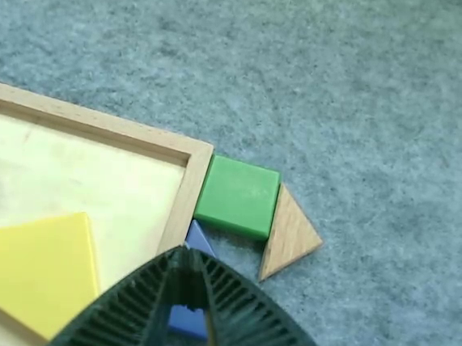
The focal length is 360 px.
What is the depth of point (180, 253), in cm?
11.8
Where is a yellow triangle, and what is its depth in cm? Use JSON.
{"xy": [33, 263], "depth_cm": 15.0}
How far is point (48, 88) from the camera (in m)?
0.198
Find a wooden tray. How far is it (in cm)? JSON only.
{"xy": [201, 167], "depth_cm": 17.8}
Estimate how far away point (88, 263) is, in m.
0.153
